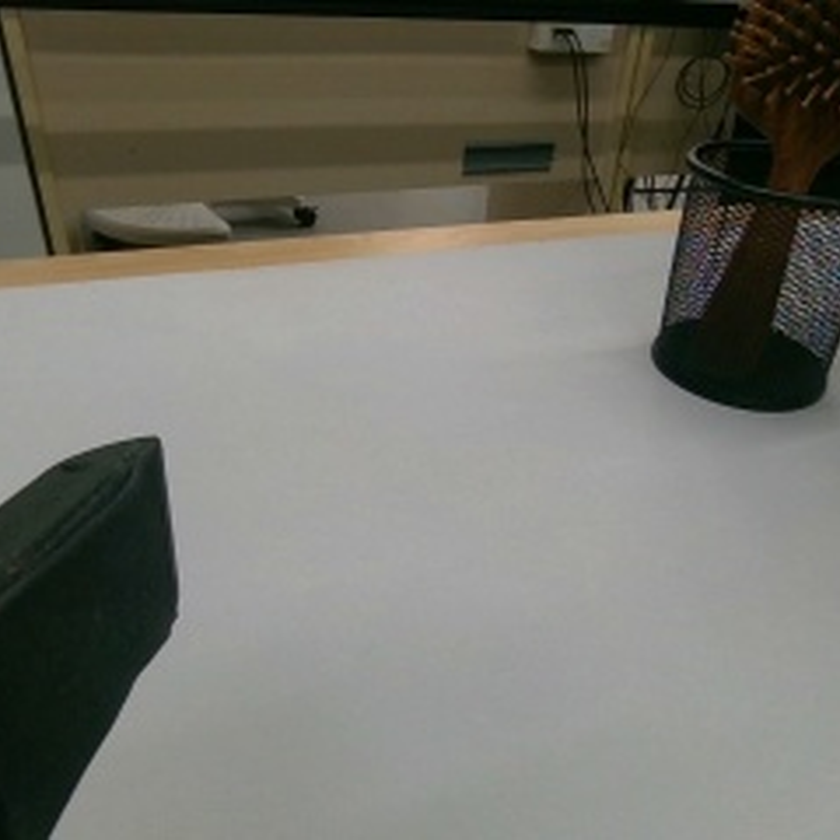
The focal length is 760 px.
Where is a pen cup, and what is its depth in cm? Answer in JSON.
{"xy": [771, 253], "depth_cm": 30.5}
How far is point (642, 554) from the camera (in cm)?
25.4
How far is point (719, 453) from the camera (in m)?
0.31
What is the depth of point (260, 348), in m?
0.36
